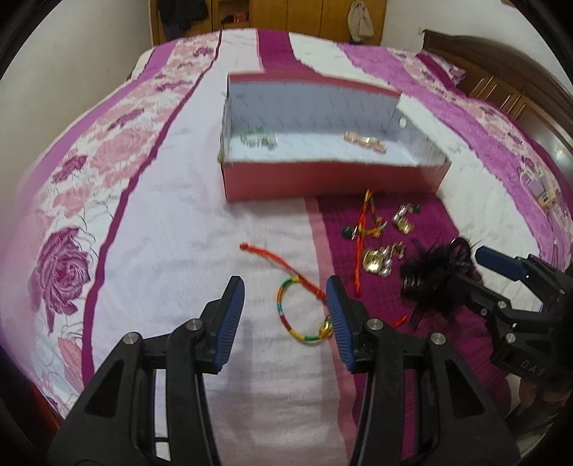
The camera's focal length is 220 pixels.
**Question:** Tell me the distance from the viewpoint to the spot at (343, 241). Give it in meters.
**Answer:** 0.182 m

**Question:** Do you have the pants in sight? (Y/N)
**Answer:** N

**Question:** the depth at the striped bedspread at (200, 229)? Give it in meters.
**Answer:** 0.178 m

